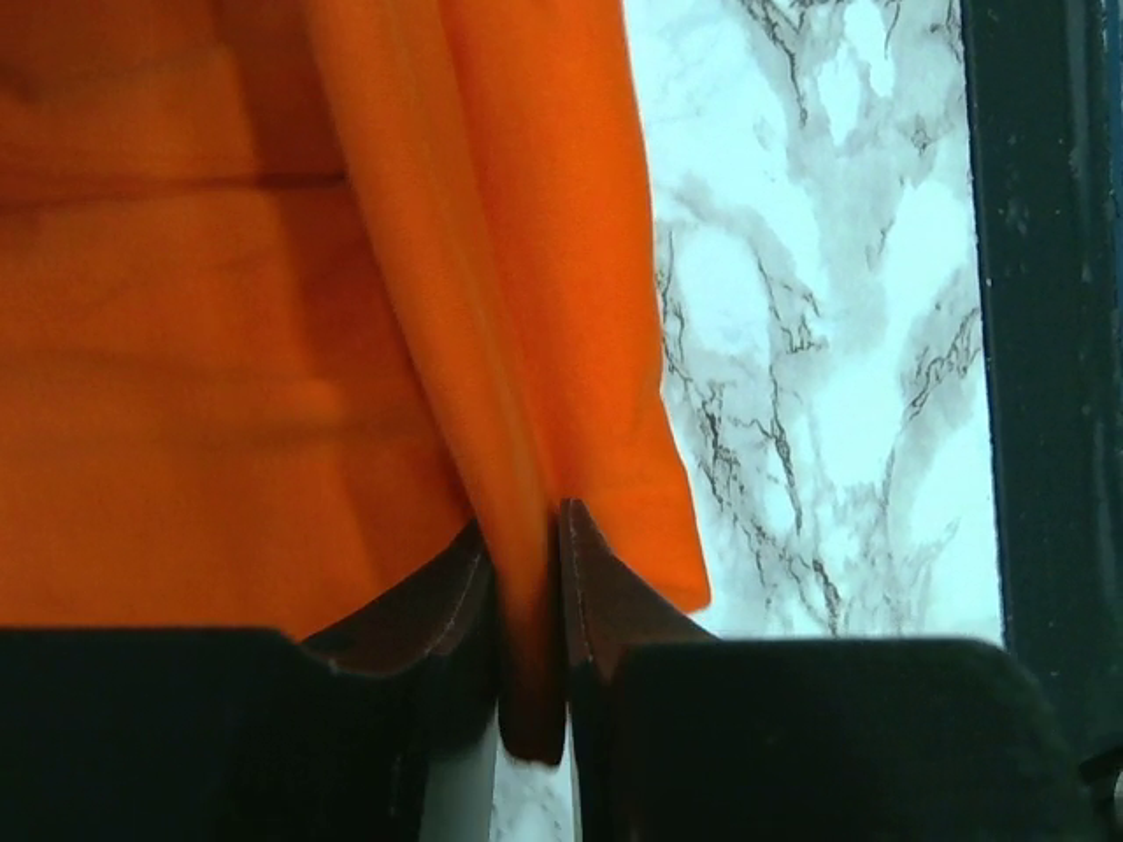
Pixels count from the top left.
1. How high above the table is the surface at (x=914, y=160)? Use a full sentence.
The surface at (x=914, y=160) is 0.0cm above the table.
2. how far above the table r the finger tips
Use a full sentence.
The fingertips are 1.7cm off the table.
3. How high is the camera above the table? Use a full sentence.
The lens's height over the table is 15.8cm.
